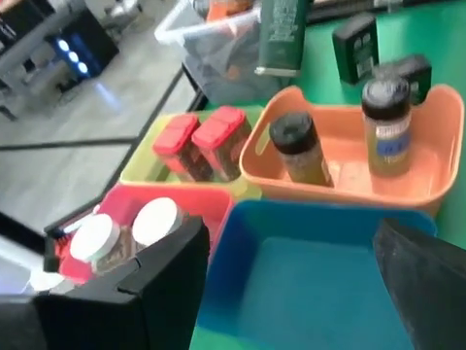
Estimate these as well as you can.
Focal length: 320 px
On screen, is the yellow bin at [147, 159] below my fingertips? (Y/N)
N
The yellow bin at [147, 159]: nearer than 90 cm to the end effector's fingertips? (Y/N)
Y
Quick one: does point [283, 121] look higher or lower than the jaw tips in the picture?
higher
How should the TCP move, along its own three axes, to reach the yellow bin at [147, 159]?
left 18.0 cm, down 7.7 cm, forward 34.4 cm
